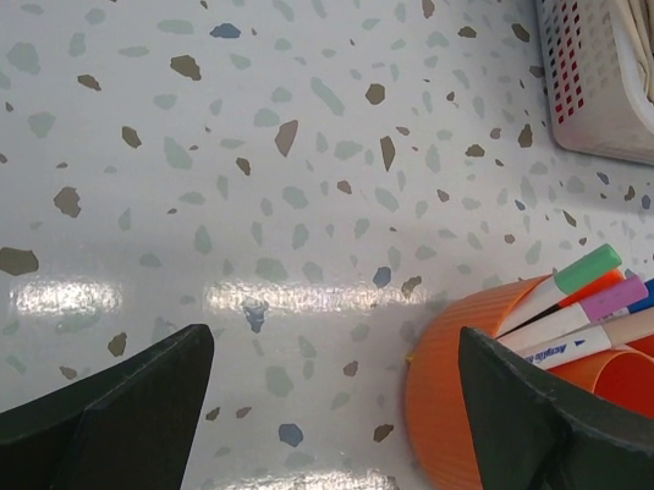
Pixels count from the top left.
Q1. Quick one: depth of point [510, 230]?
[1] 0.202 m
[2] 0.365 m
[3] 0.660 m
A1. 2

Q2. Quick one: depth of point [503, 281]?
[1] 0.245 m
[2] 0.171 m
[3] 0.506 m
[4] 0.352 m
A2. 4

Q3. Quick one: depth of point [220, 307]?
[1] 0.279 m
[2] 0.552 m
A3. 1

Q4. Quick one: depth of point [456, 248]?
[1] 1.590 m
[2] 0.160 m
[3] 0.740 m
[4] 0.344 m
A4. 4

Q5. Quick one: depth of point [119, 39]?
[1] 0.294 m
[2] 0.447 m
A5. 1

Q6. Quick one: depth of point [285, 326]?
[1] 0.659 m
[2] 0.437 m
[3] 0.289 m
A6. 3

